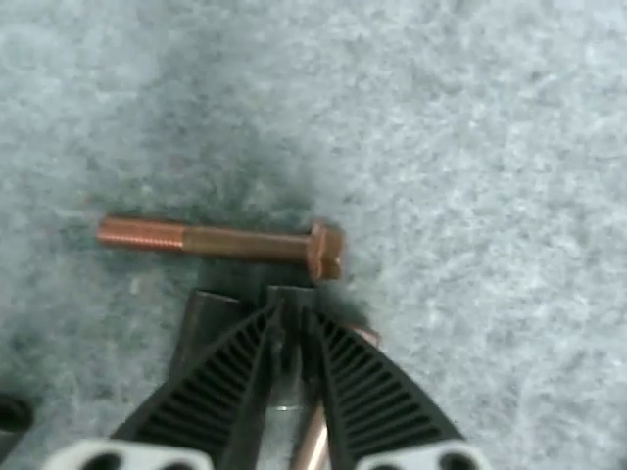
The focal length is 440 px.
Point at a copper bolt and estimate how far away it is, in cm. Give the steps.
Location: (220, 240)
Edges: (110, 245), (342, 251)
Size in pixels = √((342 - 110)² + (251 - 245)²) = 232 px
True size ≈ 6.5 cm
Distance = focal length · true size / size in pixels = 440 · 6.5 / 232 = 12.3 cm
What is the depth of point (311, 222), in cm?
13.3
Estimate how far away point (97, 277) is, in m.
0.13
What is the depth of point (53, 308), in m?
0.13
